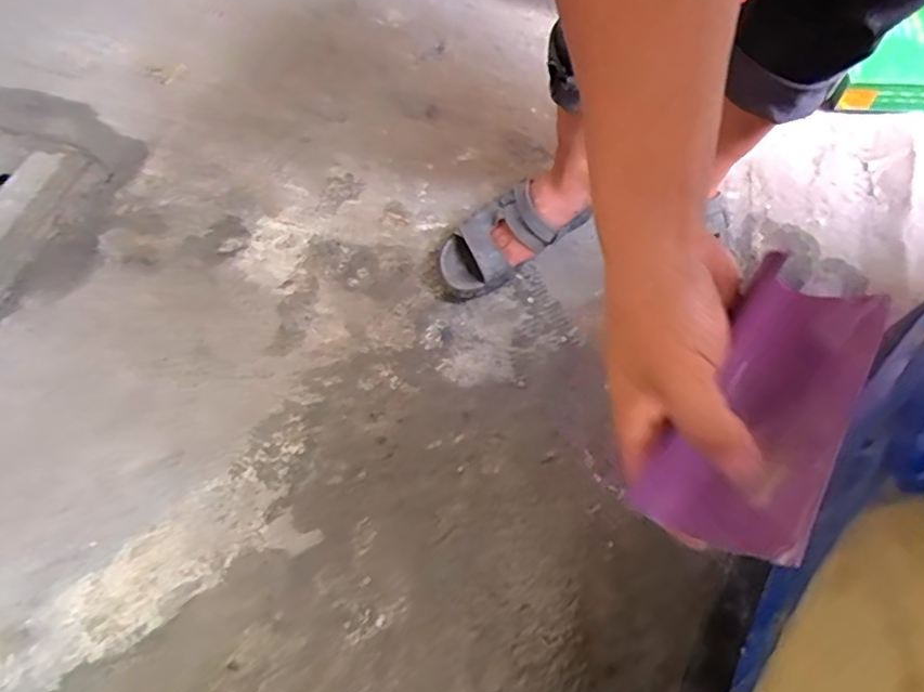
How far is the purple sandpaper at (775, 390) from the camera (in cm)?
30.5
